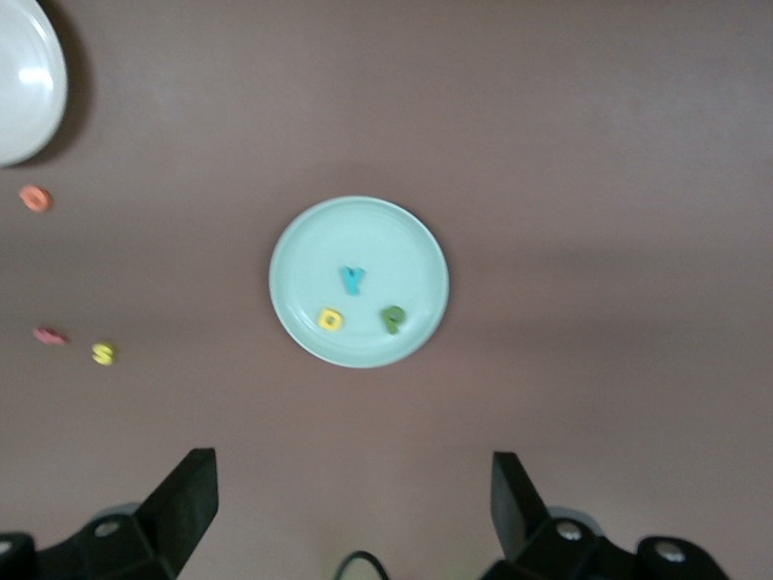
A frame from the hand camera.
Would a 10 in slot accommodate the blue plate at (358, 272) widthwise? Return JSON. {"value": true}
